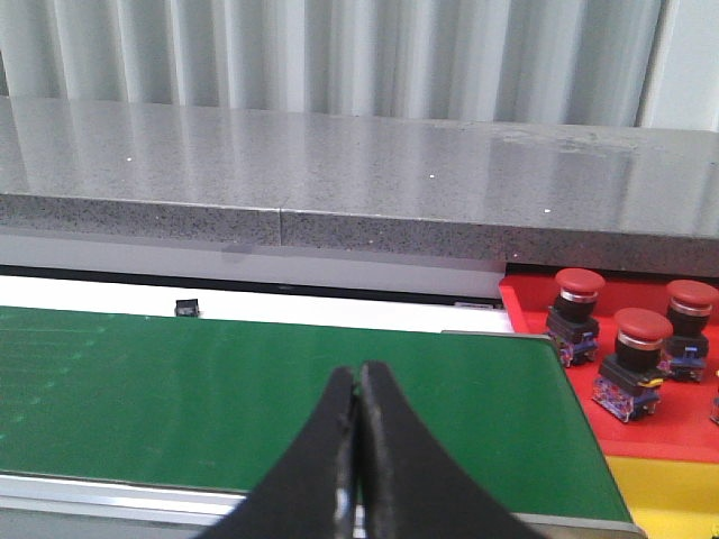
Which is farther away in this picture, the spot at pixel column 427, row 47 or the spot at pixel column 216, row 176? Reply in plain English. Probably the spot at pixel column 427, row 47.
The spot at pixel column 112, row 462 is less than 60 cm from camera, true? yes
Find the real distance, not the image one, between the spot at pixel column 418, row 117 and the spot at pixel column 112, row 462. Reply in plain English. roughly 82.2 cm
